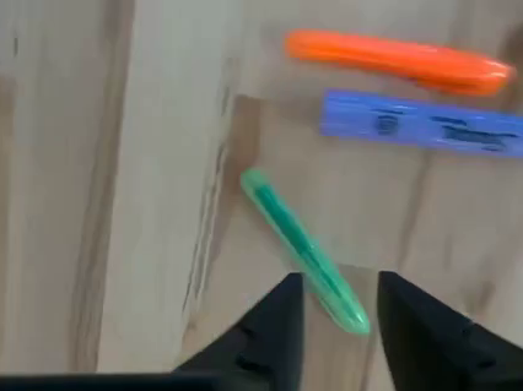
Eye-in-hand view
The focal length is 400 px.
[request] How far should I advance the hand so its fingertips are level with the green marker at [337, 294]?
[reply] approximately 5.9 cm
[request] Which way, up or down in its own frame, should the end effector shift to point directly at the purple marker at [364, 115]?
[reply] up
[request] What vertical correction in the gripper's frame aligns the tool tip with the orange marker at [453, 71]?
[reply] 5.6 cm up
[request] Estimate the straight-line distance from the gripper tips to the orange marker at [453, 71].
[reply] approximately 10.0 cm
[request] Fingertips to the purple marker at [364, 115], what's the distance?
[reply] approximately 7.5 cm
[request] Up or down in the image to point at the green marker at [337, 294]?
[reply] down
